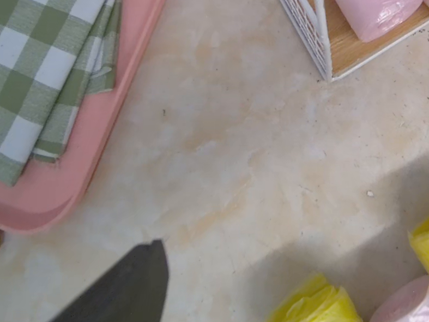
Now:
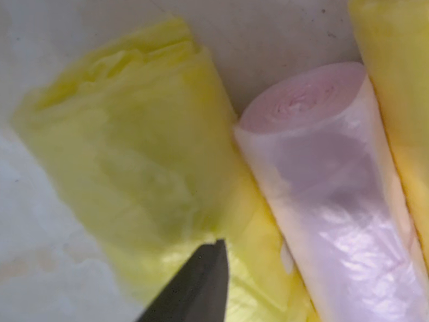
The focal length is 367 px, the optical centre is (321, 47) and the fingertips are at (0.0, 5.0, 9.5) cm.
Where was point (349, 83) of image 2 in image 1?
[422, 288]
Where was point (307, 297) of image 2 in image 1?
out of view
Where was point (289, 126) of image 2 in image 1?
[395, 321]
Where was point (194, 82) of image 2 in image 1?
[339, 310]
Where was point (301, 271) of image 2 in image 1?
out of view
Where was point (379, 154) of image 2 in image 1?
out of view
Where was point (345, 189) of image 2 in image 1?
out of view
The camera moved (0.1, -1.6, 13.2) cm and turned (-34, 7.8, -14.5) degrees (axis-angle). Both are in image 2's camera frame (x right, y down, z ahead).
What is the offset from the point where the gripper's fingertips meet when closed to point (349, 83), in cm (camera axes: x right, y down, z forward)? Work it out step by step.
In image 1: (422, 288)
Lens distortion: small, but non-square pixels can throw off triangulation
Estimated depth ≈ 11.5 cm
Right of the camera = (x - centre x) × depth / focal length = (349 - 321) × 11.5 / 367 = 0.9 cm
Down from the camera = (y - centre y) × depth / focal length = (83 - 47) × 11.5 / 367 = 1.1 cm
Offset = (right, down, depth) - fingertips = (0.9, 1.1, 11.5) - (0.0, 5.0, 9.5) = (0.9, -3.9, 2.0) cm
Between the fingers? no
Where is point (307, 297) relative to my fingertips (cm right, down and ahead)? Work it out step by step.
In image 1: out of view, so can't triangulate
Estimated depth ≈ 13.0 cm
Right of the camera ≈ -0.5 cm
Down from the camera ≈ 8.3 cm
Offset = (right, down, depth) - fingertips = (-0.5, 8.3, 13.0) - (0.0, 5.0, 9.5) = (-0.5, 3.3, 3.5) cm
Between the fingers? no
